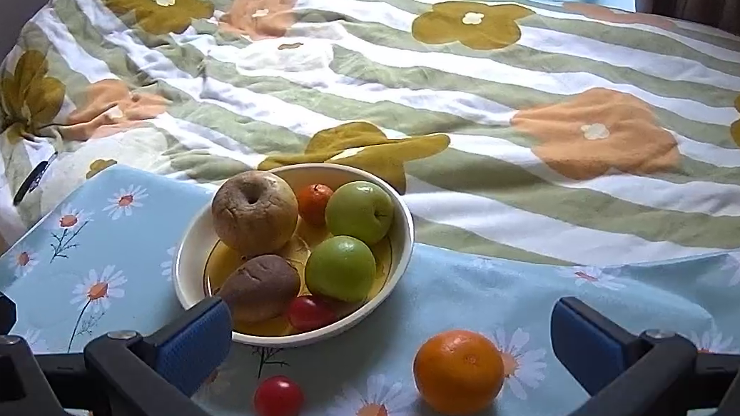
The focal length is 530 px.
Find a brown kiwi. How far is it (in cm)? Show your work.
Location: (260, 287)
Edge pixels: (243, 264), (278, 317)
Size in the image = sqrt((278 - 243)**2 + (317 - 264)**2) = 64 px
Physical size ~ 4.8 cm
Depth = focal length * physical size / size in the image = 530 * 4.8 / 64 = 39.8 cm
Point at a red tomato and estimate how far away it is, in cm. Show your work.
Location: (310, 312)
Edge pixels: (287, 318), (329, 306)
Size in the image = sqrt((329 - 287)**2 + (318 - 306)**2) = 44 px
Physical size ~ 3.2 cm
Depth = focal length * physical size / size in the image = 530 * 3.2 / 44 = 38.5 cm
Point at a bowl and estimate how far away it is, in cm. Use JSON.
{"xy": [396, 264], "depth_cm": 40.6}
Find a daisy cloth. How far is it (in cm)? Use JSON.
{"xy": [110, 239], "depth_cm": 49.4}
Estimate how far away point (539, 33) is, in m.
1.103
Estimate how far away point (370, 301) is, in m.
0.392
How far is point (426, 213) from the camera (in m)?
0.736
